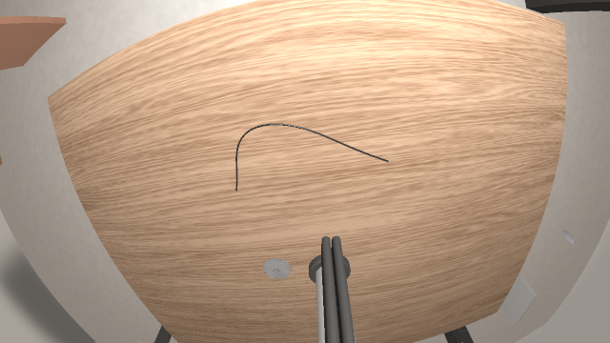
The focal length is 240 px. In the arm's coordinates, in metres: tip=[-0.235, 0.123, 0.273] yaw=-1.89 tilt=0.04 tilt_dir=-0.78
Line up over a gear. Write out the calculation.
Gear: pixel (274, 265)
Where the gripper would land: (313, 126)
Offset right in the picture ≈ -0.081 m
Offset up in the picture ≈ -0.290 m
Picture right, in the arm's axes = (cos(yaw), sin(yaw)) = (cos(-1.89), sin(-1.89)) = (-0.314, -0.949)
Picture up, in the arm's axes = (-sin(yaw), cos(yaw)) = (0.949, -0.314)
Move = offset right × picture right + offset up × picture up = -0.081 × (-0.314, -0.949) + (-0.290) × (0.949, -0.314) = (-0.250, 0.168) m
Target = tip + move = (-0.235, 0.123) + (-0.250, 0.168) = (-0.485, 0.291) m
Length of the move = √((-0.250)² + 0.168²) = 0.301 m
Lined up to begin with (within 0.02 m)? 0.301 ≥ 0.02, so no
